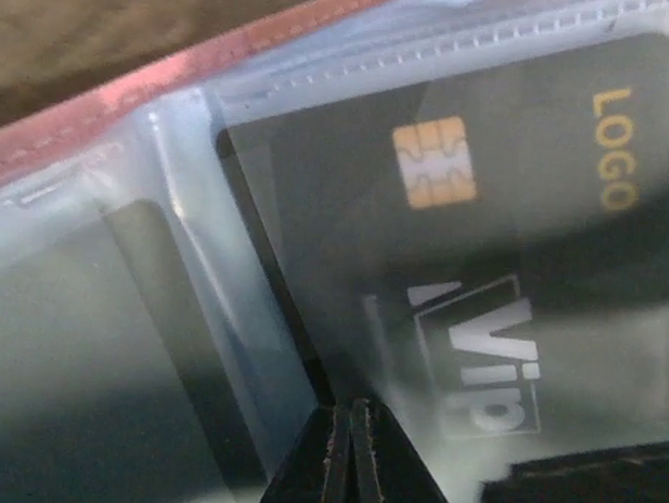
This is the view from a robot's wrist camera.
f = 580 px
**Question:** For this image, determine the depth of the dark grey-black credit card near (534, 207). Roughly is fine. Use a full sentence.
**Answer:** From where the picture was taken, the dark grey-black credit card near (534, 207) is about 8 centimeters away.

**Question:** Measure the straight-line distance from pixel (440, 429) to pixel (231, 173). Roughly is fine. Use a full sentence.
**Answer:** The segment joining pixel (440, 429) and pixel (231, 173) has a length of 6 centimeters.

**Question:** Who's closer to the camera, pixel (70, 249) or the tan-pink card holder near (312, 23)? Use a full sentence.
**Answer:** Pixel (70, 249) and the tan-pink card holder near (312, 23) differ in depth, and the closer of them is pixel (70, 249).

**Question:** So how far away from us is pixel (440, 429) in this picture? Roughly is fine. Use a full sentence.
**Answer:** Along the camera's viewing axis, pixel (440, 429) is 10 centimeters out.

